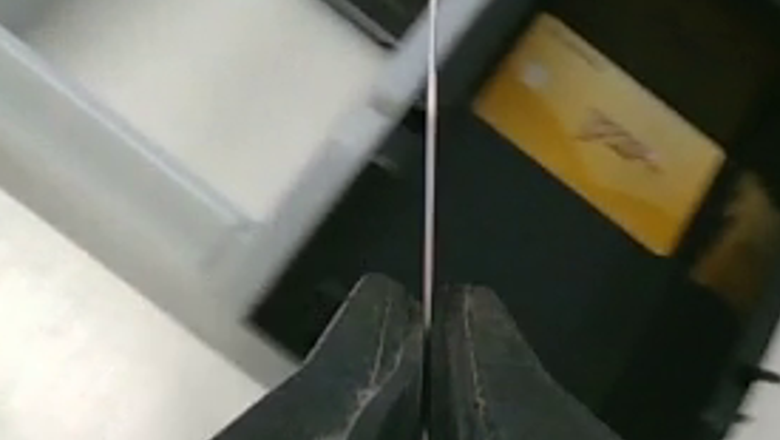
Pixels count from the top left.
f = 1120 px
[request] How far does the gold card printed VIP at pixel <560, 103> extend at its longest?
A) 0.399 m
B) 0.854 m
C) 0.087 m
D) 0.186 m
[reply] C)
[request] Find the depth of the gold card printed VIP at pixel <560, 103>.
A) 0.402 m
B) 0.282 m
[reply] A)
